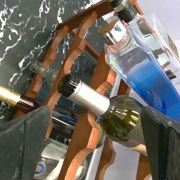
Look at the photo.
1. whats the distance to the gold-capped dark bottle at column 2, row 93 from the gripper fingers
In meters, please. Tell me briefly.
My estimate: 0.26 meters.
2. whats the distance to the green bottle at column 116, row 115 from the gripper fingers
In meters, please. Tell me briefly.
My estimate: 0.09 meters.
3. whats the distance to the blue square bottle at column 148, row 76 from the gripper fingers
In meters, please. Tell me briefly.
My estimate: 0.15 meters.
